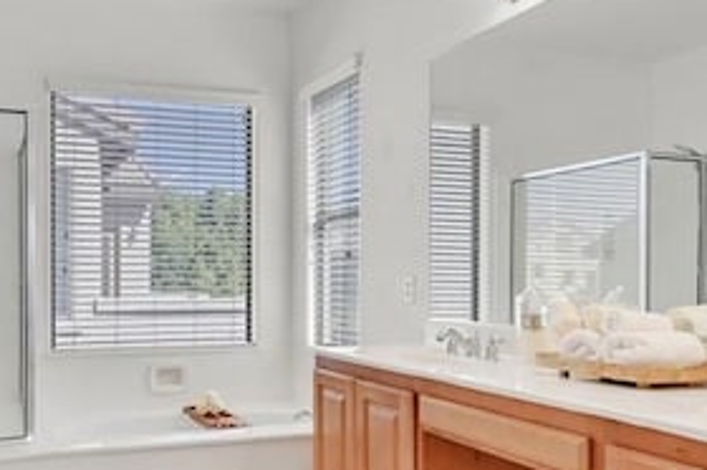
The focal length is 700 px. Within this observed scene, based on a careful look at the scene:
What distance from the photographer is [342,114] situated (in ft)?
12.0

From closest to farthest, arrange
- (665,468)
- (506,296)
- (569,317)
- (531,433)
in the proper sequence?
(665,468)
(531,433)
(569,317)
(506,296)

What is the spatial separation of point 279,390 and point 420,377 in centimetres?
205

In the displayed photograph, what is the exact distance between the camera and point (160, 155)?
12.2 feet

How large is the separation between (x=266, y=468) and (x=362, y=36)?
201cm

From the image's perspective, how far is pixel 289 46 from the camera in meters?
4.12

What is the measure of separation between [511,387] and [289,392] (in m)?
2.38

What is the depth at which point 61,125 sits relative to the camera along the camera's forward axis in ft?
11.4

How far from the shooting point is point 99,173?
3556 millimetres

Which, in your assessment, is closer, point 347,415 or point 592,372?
point 592,372

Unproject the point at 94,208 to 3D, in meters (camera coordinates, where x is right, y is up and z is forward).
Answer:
(-1.38, 0.14, 3.52)

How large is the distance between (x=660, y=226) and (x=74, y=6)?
9.61ft

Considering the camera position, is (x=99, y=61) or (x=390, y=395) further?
(x=99, y=61)

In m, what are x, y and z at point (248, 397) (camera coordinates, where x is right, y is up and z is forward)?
(-0.61, -0.93, 3.89)

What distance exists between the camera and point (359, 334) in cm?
328

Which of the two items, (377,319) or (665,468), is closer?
(665,468)

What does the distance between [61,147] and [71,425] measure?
1470 millimetres

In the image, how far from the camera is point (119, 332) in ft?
11.7

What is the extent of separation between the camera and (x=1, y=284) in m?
2.78

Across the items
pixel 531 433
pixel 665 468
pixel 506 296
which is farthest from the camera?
pixel 506 296

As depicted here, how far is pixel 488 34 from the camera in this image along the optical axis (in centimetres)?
261

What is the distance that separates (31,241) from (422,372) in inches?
71.3

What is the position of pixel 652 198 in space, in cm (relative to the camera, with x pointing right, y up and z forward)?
(77, 9, 213)
